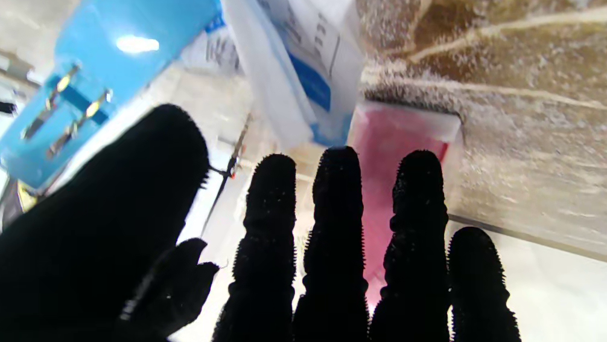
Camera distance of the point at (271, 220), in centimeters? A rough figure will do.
About 11 centimeters.

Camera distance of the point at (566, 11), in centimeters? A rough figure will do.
About 8 centimeters.

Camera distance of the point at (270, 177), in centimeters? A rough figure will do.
About 12 centimeters.

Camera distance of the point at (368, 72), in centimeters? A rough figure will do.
About 16 centimeters.

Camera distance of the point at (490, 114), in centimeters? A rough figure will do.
About 15 centimeters.

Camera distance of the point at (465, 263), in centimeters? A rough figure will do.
About 11 centimeters.

